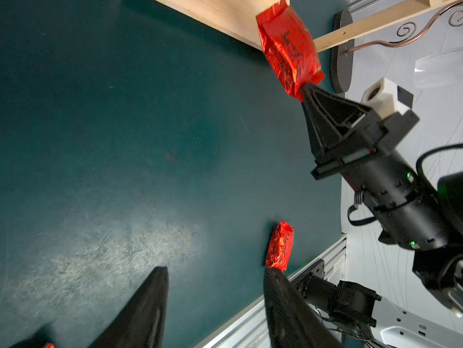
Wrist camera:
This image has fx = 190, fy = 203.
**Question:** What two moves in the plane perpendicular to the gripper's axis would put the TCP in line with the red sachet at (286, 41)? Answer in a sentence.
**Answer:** It's 7.7 cm right and 10.7 cm up.

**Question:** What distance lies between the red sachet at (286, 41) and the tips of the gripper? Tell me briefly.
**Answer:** 23.0 cm in a straight line.

